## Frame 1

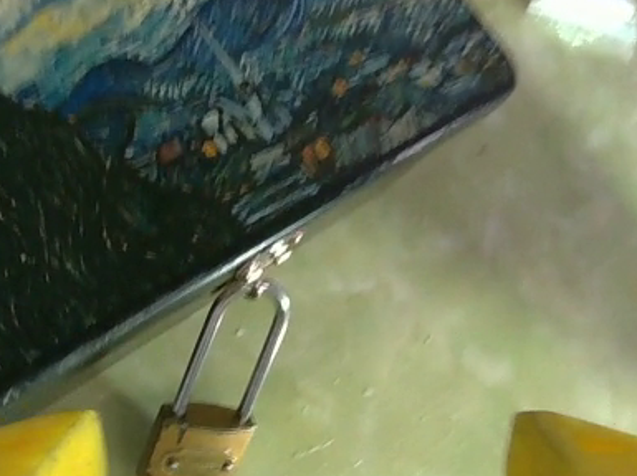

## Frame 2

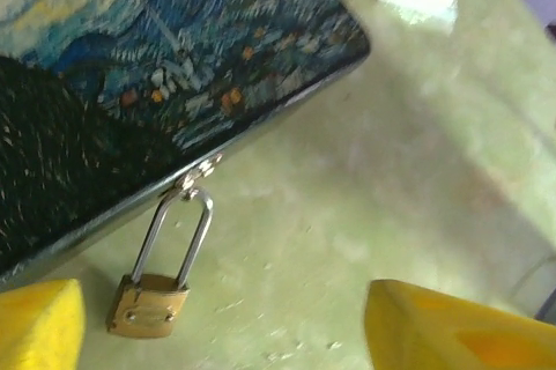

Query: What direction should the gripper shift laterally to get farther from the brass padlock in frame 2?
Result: right
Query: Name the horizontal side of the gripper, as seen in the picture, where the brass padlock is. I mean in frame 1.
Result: left
